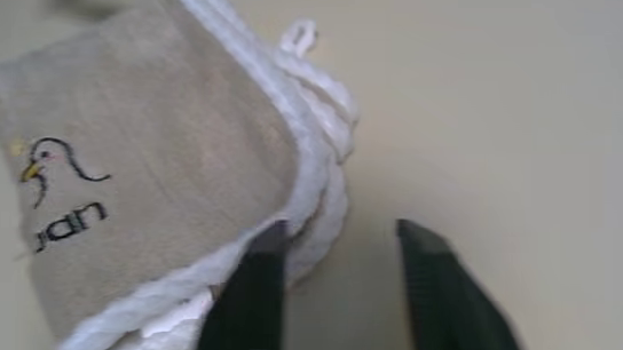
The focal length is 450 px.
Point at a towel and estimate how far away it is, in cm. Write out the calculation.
Pixel: (159, 134)
Edge pixels: (26, 242), (339, 83)
Size in the image = √((339 − 26)² + (242 − 83)²) = 351 px
Actual size ≈ 14.0 cm
Depth = focal length × actual size ÷ size in the image = 450 × 14.0 ÷ 351 = 17.9 cm
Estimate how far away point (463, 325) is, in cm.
8.7
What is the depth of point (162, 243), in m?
0.159
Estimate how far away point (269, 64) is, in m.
0.197
